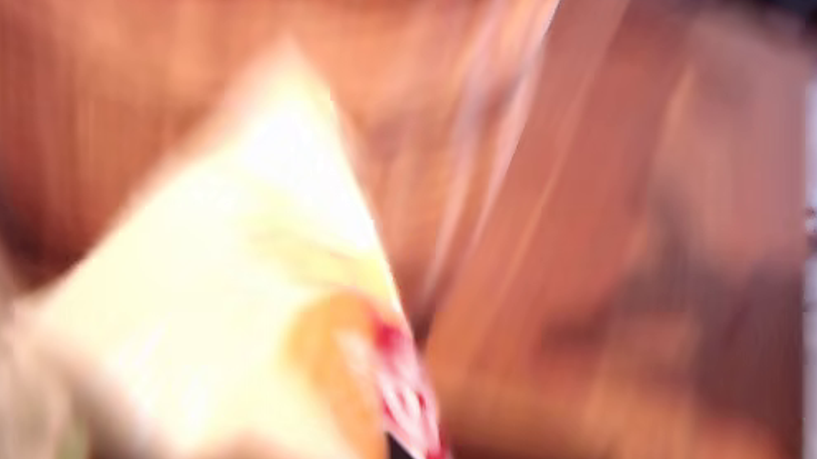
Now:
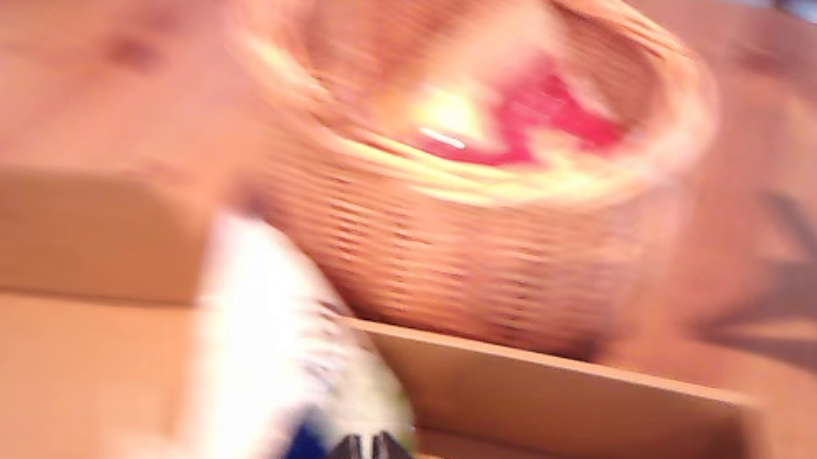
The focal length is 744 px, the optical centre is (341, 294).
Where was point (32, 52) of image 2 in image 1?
out of view
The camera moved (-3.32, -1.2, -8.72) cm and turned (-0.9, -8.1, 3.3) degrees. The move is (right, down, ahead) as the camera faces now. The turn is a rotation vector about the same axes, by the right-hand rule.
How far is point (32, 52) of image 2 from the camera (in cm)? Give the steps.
Match in image 1: out of view, so can't triangulate
Depth by eye ≈ 51.9 cm
